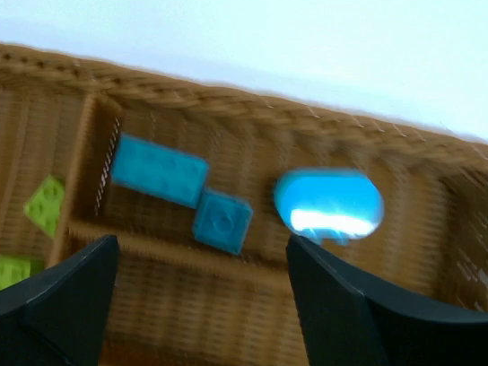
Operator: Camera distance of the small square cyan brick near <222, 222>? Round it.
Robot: 24 cm
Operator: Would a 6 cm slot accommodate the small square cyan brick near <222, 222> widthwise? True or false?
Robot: true
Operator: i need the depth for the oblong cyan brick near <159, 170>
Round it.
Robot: 24 cm
